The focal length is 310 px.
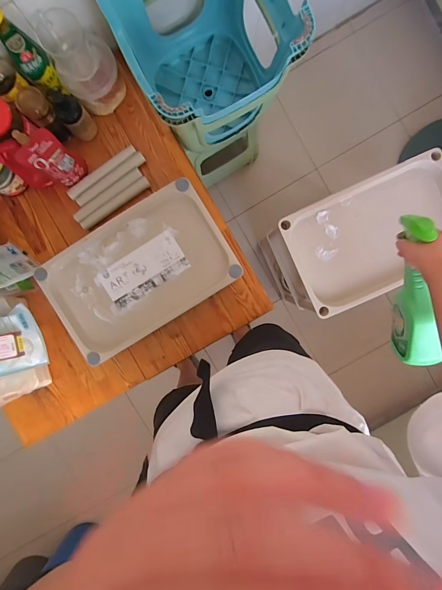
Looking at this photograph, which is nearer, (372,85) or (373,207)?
(373,207)

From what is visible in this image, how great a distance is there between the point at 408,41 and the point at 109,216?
1.431 metres

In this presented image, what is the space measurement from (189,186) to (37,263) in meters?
0.445

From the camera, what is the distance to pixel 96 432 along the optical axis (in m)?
1.251

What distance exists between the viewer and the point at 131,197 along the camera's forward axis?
782 millimetres

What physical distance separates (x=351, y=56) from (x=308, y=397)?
1532 millimetres

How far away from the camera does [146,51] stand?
781 mm

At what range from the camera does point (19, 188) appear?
2.526 ft

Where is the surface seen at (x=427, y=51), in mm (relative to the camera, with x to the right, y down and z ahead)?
(847, -995, 1253)

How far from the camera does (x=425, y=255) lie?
1.675 feet

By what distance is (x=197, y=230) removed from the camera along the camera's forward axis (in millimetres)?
756

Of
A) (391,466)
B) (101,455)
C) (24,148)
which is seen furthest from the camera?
(101,455)

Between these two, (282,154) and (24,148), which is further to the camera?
(282,154)

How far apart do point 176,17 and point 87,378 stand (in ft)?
3.143

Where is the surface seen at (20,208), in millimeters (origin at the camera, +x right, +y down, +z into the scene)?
(-523, -225, 797)

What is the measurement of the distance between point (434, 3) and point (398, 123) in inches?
16.97

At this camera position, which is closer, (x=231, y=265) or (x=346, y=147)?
(x=231, y=265)

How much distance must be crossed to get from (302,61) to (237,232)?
781 millimetres

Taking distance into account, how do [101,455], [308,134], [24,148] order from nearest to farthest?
[24,148], [101,455], [308,134]

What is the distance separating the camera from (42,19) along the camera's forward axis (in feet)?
2.006

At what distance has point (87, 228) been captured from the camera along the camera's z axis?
78.2 centimetres

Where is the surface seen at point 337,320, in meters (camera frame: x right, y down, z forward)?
(0.455, 0.100, 1.200)

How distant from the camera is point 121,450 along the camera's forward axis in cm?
127.1
